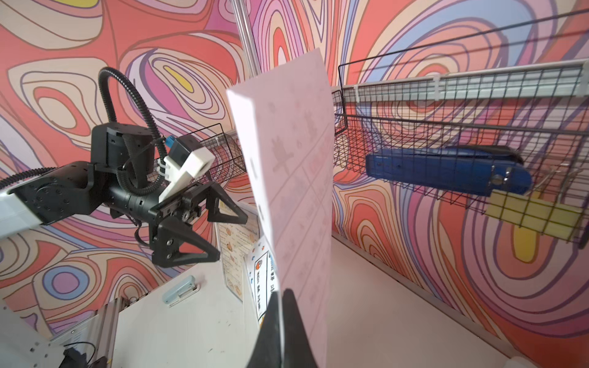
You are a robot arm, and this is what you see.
which is nearer, the blue stapler at 445,171 or pixel 432,265 the blue stapler at 445,171
When you look at this picture and think about how far things are from the camera, which would you say is nearer, pixel 51,146 or pixel 161,228? pixel 161,228
Quick check: how far is pixel 432,265 from the blue stapler at 445,171? [mm] Roughly is fine. roughly 372 mm
Find the distance between pixel 102,318 and the camera. [mm] Roughly is fine. roughly 673 mm
Judging by depth only, is pixel 46,28 nearer to the viewer than pixel 474,215? no
What's the z-distance of pixel 342,23 from the camera? [mm] Roughly is fine. roughly 459 mm
Now find how far pixel 51,146 is from pixel 161,228. [mm] Roughly is fine. roughly 585 mm
